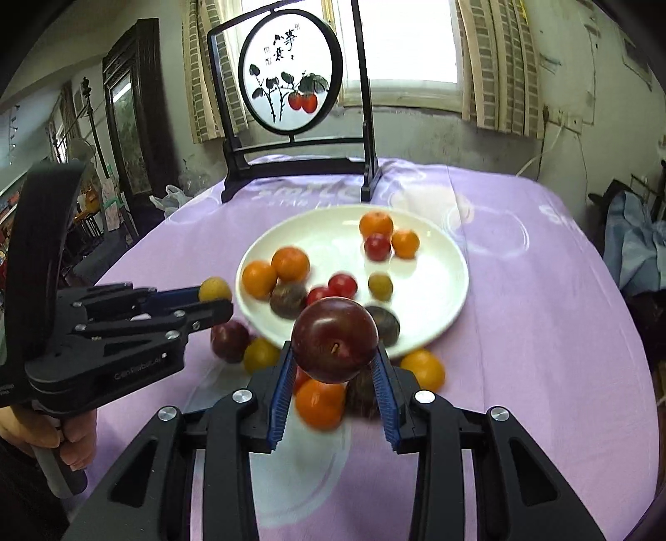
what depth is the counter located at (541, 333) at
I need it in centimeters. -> Roughly 19.9 centimetres.
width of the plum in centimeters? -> Maybe 3.8 centimetres.
